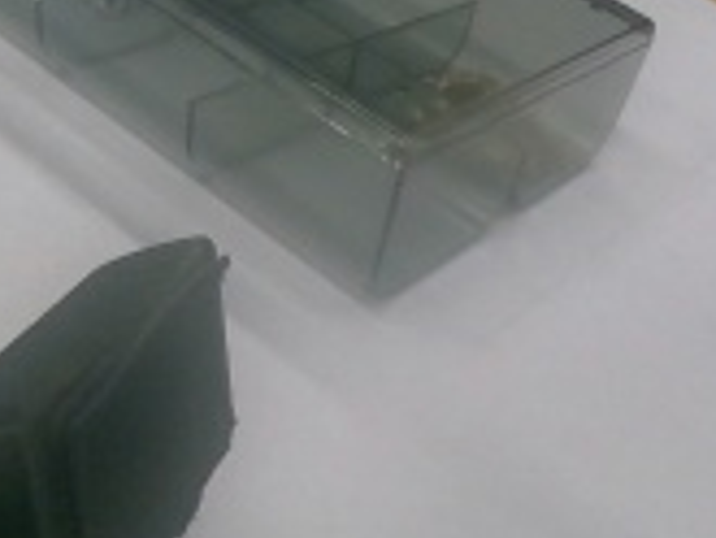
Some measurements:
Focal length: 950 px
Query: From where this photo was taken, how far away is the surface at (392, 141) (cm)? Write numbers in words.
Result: twenty centimetres
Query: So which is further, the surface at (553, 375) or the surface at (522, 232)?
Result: the surface at (522, 232)
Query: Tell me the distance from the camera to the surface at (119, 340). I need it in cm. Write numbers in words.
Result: eight centimetres
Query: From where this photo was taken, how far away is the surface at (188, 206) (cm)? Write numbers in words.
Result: twenty-four centimetres
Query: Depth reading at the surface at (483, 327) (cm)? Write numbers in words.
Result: twenty-three centimetres
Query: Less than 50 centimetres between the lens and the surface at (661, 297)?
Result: yes
